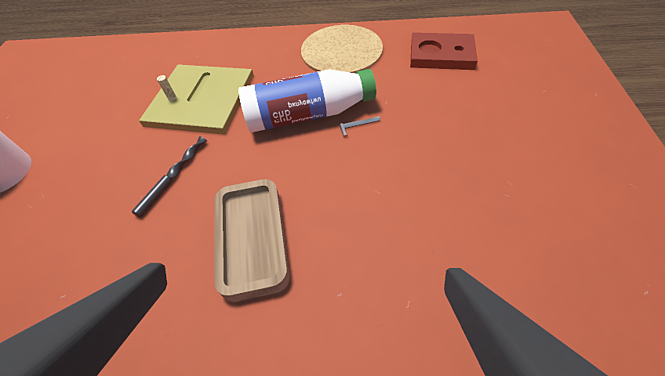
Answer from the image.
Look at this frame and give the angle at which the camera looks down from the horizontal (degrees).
about 55°
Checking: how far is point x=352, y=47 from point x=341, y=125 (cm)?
about 13.2 cm
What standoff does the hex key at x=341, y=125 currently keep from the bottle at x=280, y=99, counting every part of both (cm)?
about 1.0 cm
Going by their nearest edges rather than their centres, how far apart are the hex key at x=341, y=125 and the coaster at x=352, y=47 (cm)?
about 7.6 cm
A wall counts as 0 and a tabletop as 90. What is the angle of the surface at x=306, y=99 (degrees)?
about 35°
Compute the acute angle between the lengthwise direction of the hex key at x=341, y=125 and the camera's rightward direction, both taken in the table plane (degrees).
about 13°
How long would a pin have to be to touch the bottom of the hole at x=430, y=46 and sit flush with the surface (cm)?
about 0.6 cm
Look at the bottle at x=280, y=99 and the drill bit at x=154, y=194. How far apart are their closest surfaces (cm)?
about 4.4 cm
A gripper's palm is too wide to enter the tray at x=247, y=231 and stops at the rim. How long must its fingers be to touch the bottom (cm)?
about 0.8 cm
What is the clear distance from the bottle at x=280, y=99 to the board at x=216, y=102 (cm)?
about 1.5 cm
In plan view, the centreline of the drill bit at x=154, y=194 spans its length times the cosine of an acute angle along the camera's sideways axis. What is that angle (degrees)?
about 65°
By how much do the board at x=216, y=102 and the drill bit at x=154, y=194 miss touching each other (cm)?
about 1.1 cm
